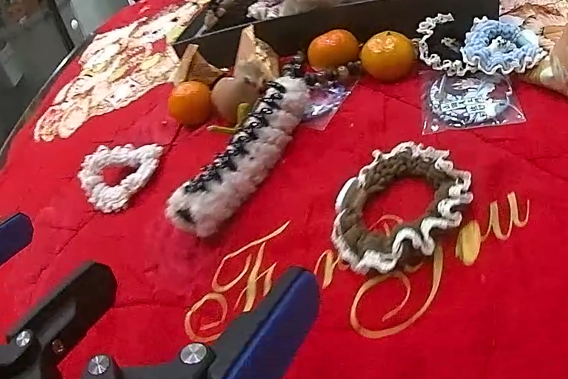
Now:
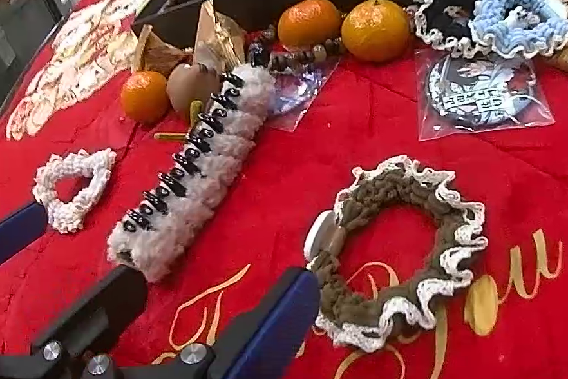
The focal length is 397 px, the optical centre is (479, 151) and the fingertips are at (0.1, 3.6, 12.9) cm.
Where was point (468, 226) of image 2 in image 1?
[458, 186]
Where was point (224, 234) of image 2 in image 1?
[266, 202]
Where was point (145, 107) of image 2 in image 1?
[192, 110]
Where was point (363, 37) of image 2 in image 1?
[378, 59]
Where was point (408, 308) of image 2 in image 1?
[414, 236]
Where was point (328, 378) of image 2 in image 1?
[350, 300]
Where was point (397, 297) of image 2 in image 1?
[406, 229]
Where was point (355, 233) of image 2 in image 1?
[373, 195]
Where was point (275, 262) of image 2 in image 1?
[310, 220]
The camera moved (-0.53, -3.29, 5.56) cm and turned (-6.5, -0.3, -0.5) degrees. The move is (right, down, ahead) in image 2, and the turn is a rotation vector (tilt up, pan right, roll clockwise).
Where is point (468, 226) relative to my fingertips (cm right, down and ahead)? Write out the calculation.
Same point in image 1: (458, 186)
Lens distortion: small
With the camera's turn undone = (458, 186) rotated by (6.5, 0.3, 0.5) degrees = (460, 141)
Disparity in y = 141 − 226 = -85 px
Pixels from centre = 141 − 151 = -10 px
Depth = (focal length × move down − pixels from centre × move ahead) ÷ disparity = (397 × (-3.29) − (-10) × 5.56) ÷ (-85) = (-1306.13 − (-55.6)) ÷ (-85) = -1250.53 ÷ (-85) = 14.7 cm
Right of the camera = (x − centre x) × depth ÷ focal length = (468 − 479) × 14.7 ÷ 397 = -0.4 cm
Down from the camera = (y − centre y) × depth ÷ focal length = (226 − 151) × 14.7 ÷ 397 = 2.8 cm
From the fingertips = (right, down, depth) − fingertips = (-0.4, 2.8, 14.7) − (0.1, 3.6, 12.9) = (-0.5, -0.8, 1.8) cm
If I closed now, would that point be between the fingertips? no
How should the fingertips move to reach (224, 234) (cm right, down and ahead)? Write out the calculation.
Same point in image 1: (266, 202)
Lens distortion: too large to triangulate
Depth by eye ≈ 15.2 cm
Right of the camera ≈ -11.8 cm
Down from the camera ≈ 3.8 cm
From the fingertips = (right, down, depth) − fingertips = (-11.8, 3.8, 15.2) − (0.1, 3.6, 12.9) = (-11.9, 0.2, 2.3) cm
If I closed now, would that point be between the fingertips? no
